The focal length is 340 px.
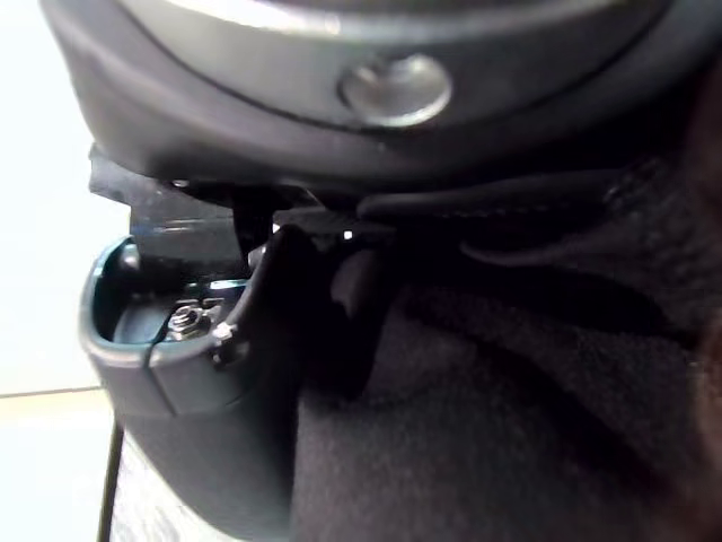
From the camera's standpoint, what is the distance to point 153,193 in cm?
7.0

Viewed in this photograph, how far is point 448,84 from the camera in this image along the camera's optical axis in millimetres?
48

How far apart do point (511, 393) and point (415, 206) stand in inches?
1.62

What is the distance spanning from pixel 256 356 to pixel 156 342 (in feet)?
0.062

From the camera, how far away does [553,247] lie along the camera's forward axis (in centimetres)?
7.3

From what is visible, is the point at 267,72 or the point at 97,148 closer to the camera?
the point at 267,72

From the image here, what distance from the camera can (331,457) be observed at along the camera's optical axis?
6.4 centimetres

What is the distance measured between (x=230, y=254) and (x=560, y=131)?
0.066 meters

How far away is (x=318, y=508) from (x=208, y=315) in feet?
0.136

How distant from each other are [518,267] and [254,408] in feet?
0.213

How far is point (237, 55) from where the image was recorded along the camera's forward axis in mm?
46

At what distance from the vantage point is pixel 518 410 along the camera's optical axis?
6.1 cm

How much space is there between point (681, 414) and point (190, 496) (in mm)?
103

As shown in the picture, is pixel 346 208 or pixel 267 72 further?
pixel 346 208

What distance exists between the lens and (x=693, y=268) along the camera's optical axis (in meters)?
0.060

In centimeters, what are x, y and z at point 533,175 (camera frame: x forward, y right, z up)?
(6.4, 3.1, 1.9)

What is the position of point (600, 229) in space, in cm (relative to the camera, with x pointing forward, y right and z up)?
(6.8, 4.7, 0.9)

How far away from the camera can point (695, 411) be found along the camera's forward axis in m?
0.054

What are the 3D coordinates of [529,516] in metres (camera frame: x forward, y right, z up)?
(0.047, 0.023, -0.034)

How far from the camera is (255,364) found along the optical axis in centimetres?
6.5
